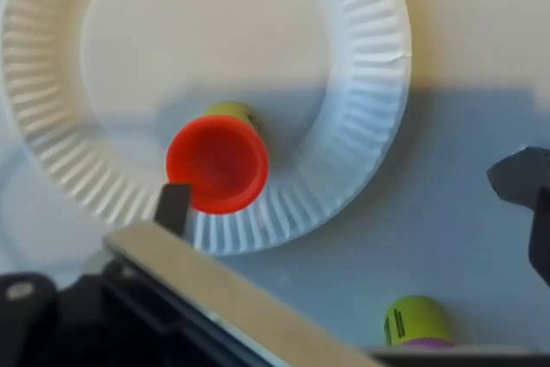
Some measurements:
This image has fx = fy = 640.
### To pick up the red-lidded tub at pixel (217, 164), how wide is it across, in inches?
~2.0 in

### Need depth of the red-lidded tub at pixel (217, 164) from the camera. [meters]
~0.317 m

